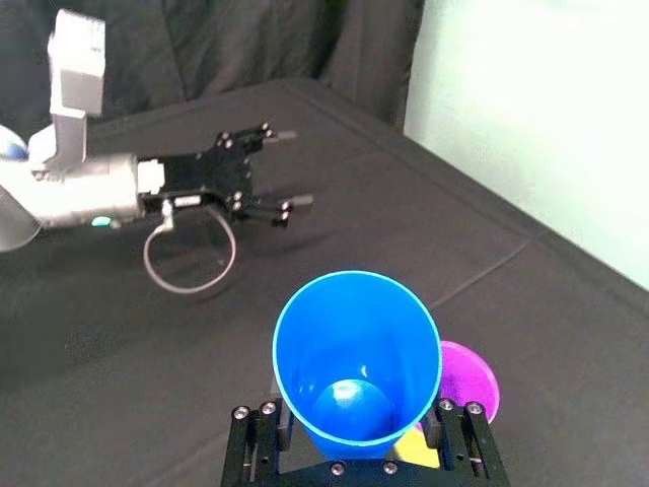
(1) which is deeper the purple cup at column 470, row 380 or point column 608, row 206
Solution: I think point column 608, row 206.
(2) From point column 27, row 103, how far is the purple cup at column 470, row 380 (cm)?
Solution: Somewhere around 76.1 cm.
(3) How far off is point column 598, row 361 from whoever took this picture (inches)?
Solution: It's roughly 14.3 in from the lens.
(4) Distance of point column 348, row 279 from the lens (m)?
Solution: 0.168 m.
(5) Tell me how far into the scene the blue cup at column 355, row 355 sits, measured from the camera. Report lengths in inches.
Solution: About 7.5 in.
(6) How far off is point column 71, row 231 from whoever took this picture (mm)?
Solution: About 485 mm.
